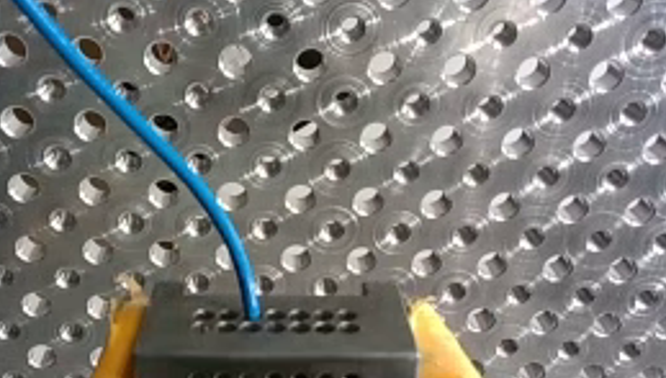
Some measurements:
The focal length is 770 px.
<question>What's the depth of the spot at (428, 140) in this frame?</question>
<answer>The depth is 22.3 cm.</answer>
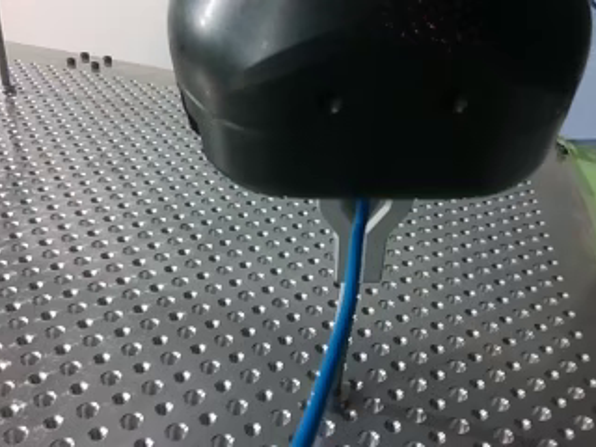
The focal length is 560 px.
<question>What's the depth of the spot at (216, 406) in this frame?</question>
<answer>The depth is 25.3 cm.</answer>
